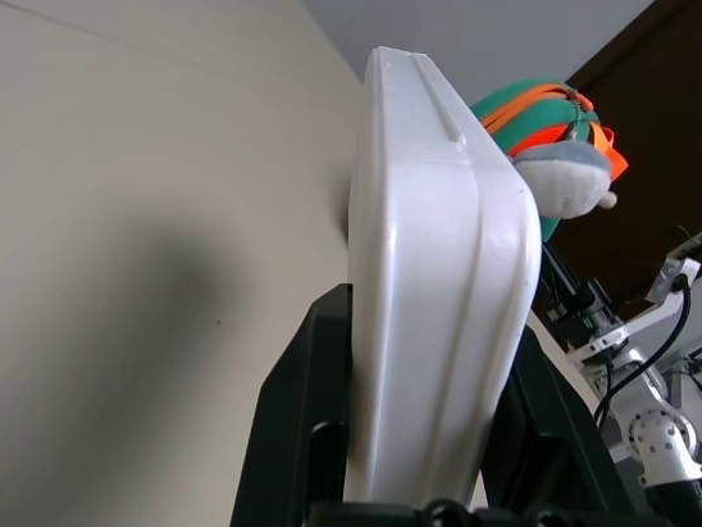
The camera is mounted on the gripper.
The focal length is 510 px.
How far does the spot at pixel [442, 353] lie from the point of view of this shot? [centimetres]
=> 8.3 centimetres
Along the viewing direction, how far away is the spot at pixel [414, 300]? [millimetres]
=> 79 millimetres
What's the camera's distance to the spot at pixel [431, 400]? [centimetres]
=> 8.8 centimetres
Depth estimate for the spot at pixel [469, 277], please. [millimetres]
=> 77 millimetres
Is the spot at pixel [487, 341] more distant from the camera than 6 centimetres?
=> Yes
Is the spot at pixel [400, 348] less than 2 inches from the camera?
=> No
